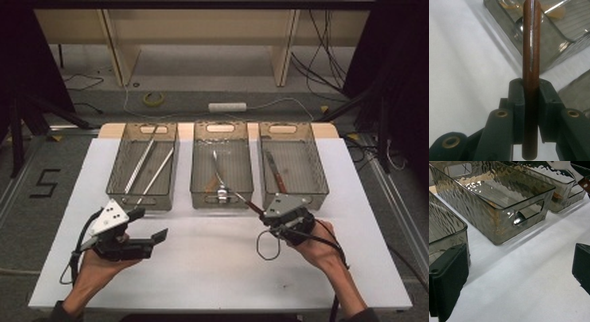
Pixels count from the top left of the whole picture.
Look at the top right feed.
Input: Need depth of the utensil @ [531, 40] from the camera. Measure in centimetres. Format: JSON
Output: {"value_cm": 7.7}
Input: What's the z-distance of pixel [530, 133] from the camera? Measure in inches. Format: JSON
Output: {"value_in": 3.3}
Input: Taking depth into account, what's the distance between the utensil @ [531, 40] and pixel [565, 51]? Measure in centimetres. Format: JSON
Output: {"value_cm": 9.9}
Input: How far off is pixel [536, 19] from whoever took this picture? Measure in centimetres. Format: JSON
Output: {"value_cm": 7.7}
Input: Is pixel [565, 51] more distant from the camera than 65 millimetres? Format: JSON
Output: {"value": true}
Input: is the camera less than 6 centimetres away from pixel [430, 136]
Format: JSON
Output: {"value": false}
